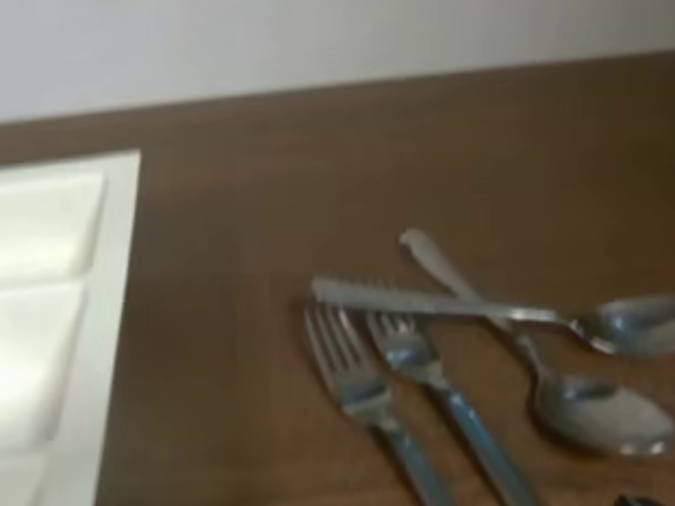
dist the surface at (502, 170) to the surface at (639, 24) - 24 cm.
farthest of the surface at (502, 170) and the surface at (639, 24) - The surface at (639, 24).
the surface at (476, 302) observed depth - 37 cm.
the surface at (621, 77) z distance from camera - 60 cm.
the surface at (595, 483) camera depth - 29 cm.
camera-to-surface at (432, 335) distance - 36 cm.
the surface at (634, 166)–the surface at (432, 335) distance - 22 cm.
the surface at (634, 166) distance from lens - 48 cm.
